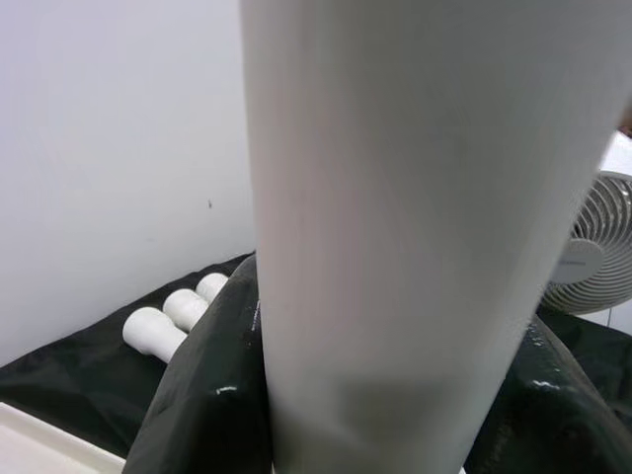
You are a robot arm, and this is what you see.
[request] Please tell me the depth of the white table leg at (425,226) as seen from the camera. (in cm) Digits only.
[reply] 5.1
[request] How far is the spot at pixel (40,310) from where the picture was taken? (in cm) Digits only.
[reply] 43.9
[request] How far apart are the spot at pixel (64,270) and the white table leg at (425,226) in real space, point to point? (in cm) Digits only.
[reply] 50.0
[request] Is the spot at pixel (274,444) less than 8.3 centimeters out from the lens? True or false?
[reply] true
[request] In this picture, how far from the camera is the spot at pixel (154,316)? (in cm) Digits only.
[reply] 45.6
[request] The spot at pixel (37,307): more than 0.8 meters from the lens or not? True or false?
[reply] false
